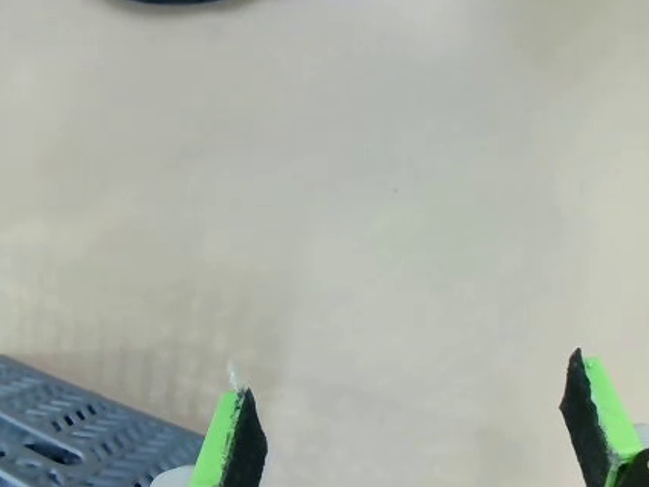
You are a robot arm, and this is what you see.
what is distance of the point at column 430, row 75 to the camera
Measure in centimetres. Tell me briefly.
28.3 centimeters from the camera.

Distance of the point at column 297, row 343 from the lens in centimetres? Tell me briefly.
Looks like 30.0 centimeters.

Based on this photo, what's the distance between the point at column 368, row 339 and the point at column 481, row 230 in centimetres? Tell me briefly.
Just about 8.3 centimeters.

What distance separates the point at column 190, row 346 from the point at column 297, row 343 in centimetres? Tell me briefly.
Close to 6.4 centimeters.

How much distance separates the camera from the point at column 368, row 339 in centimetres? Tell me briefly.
29.3 centimeters.

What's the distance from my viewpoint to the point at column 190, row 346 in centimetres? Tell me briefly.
Looks like 31.1 centimeters.

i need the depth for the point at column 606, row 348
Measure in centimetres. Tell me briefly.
That's 27.1 centimeters.

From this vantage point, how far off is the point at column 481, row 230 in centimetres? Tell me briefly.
28.1 centimeters.

